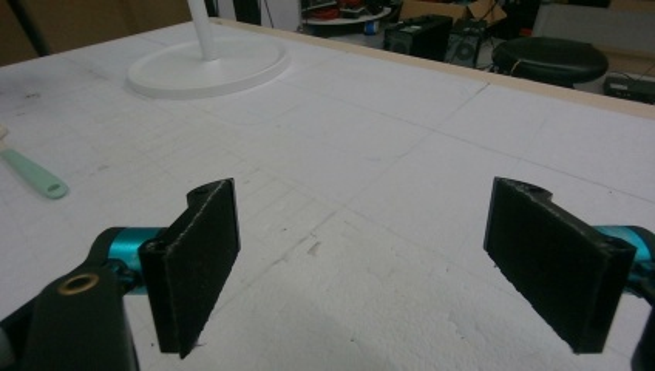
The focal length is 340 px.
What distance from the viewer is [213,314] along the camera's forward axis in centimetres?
16.4

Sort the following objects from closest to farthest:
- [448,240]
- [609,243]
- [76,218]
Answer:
[609,243] < [448,240] < [76,218]

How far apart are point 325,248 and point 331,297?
3.3 cm

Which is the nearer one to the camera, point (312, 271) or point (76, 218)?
point (312, 271)

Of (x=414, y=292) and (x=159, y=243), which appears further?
(x=414, y=292)

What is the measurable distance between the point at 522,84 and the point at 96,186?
418 mm

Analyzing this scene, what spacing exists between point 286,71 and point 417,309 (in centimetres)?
34.9

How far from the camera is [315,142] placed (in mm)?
286

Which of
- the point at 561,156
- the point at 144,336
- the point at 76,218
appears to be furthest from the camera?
the point at 561,156

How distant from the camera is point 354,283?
17.4cm

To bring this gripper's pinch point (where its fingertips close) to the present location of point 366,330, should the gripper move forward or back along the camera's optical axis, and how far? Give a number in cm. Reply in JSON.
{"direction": "forward", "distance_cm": 4.1}

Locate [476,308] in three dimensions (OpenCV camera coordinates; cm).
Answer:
(7.1, 5.9, 15.9)

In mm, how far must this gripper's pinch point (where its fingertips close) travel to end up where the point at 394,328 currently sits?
75

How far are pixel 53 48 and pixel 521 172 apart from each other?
1886mm

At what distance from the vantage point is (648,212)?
0.661ft

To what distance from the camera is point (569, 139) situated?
0.880 ft

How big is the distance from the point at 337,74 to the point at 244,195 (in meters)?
0.232

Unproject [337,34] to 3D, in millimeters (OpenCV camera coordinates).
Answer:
(75, -1072, 2391)

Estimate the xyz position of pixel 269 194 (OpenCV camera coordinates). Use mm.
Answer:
(-40, 6, 236)

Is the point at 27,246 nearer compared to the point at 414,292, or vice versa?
the point at 414,292

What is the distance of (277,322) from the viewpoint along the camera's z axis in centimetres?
15.9

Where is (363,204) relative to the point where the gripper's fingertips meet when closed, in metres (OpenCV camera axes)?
(0.015, 0.006, 0.109)

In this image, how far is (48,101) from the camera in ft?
1.290

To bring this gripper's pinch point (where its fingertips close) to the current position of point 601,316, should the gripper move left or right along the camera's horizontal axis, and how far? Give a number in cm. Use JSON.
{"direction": "right", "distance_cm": 4.3}

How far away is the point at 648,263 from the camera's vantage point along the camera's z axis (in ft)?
0.207

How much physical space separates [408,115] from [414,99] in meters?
0.035

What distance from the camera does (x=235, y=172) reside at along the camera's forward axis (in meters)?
0.258
